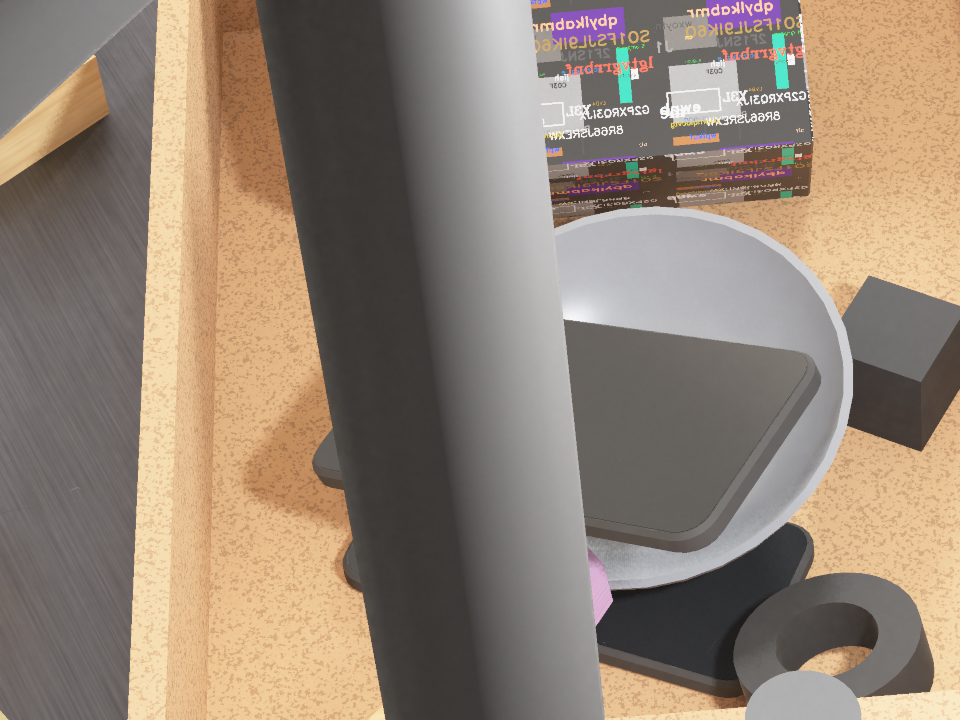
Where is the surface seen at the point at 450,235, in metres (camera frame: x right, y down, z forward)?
(-0.005, -0.020, 0.567)

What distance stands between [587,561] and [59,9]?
8.21 inches

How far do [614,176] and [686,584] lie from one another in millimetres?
155

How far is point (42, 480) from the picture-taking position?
1205 millimetres

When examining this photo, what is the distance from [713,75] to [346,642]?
0.743 feet

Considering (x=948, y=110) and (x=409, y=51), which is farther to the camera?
(x=948, y=110)

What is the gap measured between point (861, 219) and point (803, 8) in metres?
0.109

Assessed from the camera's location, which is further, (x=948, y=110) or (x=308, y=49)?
(x=948, y=110)

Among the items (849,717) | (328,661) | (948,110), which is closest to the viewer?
(849,717)

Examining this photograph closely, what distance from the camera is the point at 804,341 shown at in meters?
1.153

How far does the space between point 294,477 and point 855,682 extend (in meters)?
0.219

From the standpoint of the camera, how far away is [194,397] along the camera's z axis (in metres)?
1.167

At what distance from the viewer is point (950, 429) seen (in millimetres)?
1178

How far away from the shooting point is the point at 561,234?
46.29 inches

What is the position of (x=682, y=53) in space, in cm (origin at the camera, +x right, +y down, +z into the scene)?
(6.8, -10.2, 120.0)

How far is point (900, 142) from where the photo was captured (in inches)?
49.85

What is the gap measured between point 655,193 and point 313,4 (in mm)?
709

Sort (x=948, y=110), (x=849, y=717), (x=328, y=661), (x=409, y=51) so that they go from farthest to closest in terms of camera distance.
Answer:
(x=948, y=110)
(x=328, y=661)
(x=849, y=717)
(x=409, y=51)

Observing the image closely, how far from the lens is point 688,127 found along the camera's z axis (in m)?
1.194

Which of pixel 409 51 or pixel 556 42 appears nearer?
pixel 409 51

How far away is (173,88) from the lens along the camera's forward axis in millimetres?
1215

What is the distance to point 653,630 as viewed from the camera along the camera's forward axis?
3.690 ft

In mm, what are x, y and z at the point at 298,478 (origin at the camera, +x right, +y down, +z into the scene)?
(-60, 39, 1191)
